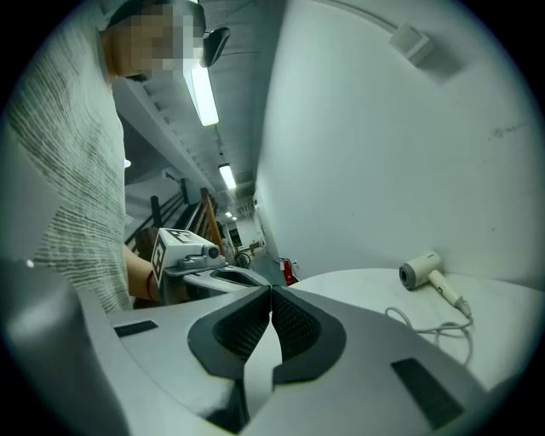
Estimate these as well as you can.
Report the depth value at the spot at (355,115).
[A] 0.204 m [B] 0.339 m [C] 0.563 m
B

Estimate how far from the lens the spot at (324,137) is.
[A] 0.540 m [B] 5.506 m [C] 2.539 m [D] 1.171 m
A

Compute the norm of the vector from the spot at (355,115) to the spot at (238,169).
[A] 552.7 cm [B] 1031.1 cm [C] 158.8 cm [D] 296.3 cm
D

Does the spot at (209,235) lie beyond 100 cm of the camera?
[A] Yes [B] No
A

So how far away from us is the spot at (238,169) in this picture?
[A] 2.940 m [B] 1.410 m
A

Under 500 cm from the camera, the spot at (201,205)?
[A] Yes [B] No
A

